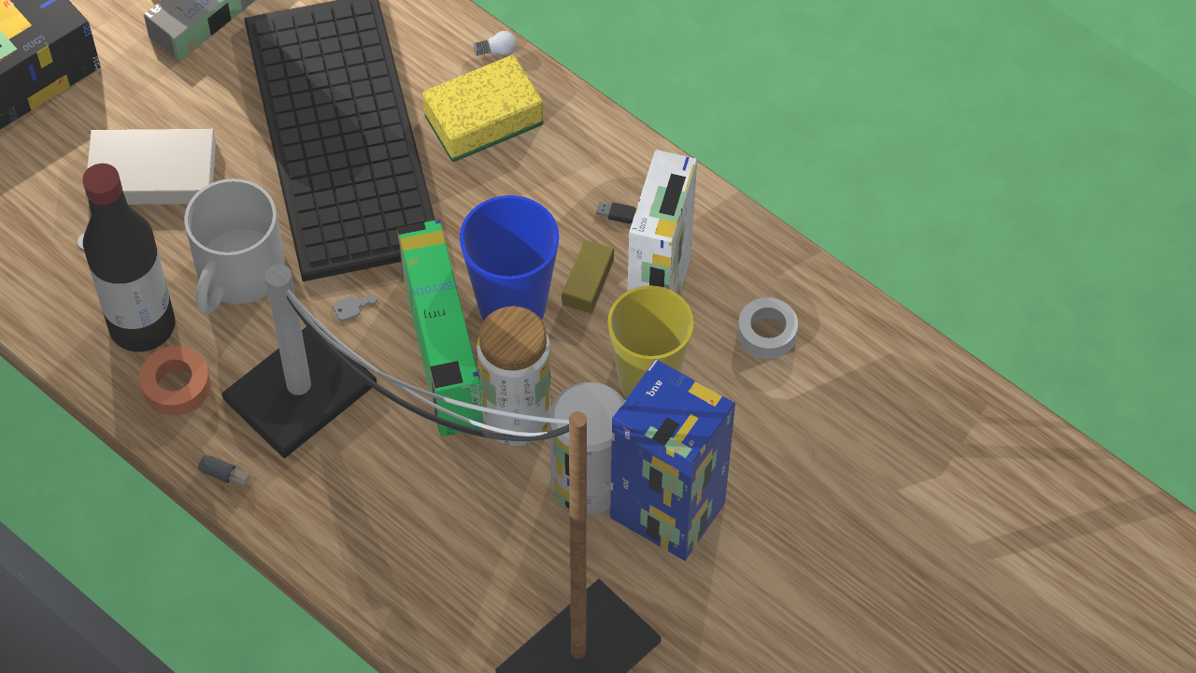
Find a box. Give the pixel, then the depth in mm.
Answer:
(439, 322), 2243 mm

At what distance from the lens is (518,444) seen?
2265 millimetres

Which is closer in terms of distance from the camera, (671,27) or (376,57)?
(376,57)

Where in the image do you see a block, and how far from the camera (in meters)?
[588,277], 2.339 meters

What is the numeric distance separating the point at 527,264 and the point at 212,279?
28.1 cm

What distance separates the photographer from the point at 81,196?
2405 millimetres

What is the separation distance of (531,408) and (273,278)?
25.1 centimetres

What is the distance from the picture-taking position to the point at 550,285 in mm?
2359

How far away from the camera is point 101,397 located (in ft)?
7.535

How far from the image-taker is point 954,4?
10.898 ft

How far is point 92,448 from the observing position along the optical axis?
117.60 inches

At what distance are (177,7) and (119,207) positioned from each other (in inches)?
14.79

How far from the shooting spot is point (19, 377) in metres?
3.034

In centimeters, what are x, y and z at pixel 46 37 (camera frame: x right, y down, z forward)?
(-51.1, -27.6, 240.8)

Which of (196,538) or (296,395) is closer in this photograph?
(296,395)

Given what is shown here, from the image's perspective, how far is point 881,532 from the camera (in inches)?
87.91

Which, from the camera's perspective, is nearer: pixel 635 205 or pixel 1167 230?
pixel 635 205

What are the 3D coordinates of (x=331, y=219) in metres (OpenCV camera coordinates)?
(-0.244, -0.107, 2.374)

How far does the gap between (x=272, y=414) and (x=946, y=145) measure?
3.993ft
